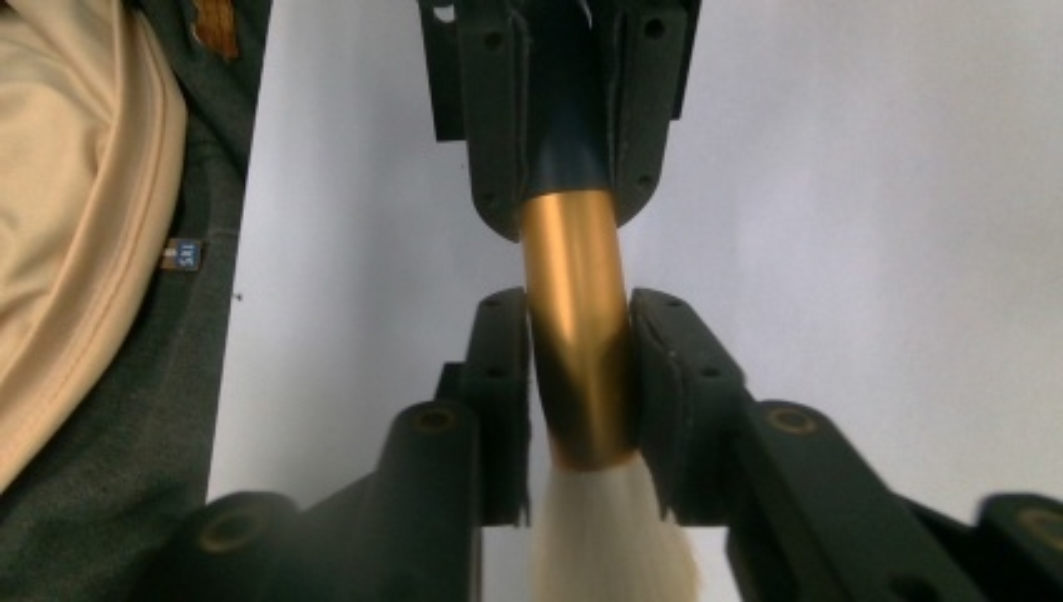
the copper ferrule tip-to-tip length	4 cm
the copper ferrule observed depth	8 cm
